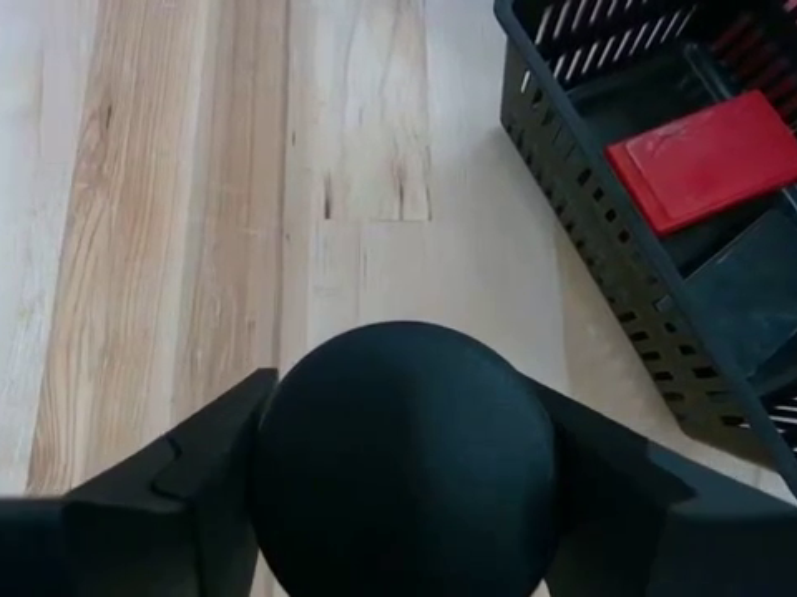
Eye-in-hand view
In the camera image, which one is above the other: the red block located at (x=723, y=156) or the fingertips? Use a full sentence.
In the camera image, the red block located at (x=723, y=156) is above the fingertips.

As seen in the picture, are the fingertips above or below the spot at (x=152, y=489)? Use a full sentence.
In the picture, the fingertips are above the spot at (x=152, y=489).

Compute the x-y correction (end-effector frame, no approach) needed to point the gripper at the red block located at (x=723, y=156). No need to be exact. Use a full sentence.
In the plane at right angles to the fingers, the tool must move to align with the red block located at (x=723, y=156) by 12 centimeters right and 4 centimeters up.

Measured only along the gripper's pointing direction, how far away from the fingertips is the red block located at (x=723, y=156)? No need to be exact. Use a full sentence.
The remaining forward travel before the fingers are even with the red block located at (x=723, y=156) is 9 centimeters.

